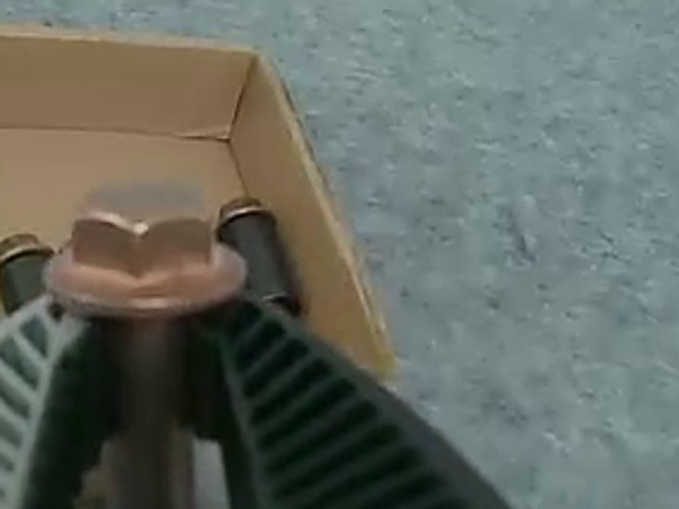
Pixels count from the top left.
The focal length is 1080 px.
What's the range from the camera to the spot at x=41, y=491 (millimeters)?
93 mm
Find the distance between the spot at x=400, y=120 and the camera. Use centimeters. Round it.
45 cm
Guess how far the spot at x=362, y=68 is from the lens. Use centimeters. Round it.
47 cm
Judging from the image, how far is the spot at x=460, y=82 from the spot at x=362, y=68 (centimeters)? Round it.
5 cm
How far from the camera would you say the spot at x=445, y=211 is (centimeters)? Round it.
41 cm
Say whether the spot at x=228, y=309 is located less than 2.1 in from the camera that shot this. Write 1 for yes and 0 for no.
0
